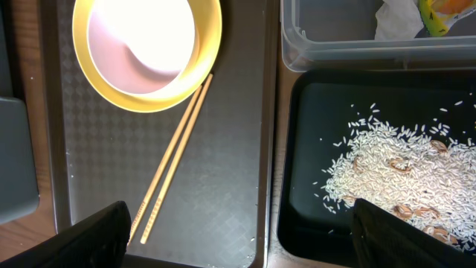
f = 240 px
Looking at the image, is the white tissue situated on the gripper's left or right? Right
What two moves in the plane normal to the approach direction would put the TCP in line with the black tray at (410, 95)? Right by 0.174 m / up by 0.006 m
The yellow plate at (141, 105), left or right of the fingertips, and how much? Left by 0.115 m
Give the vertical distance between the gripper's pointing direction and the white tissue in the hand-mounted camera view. Up by 0.075 m
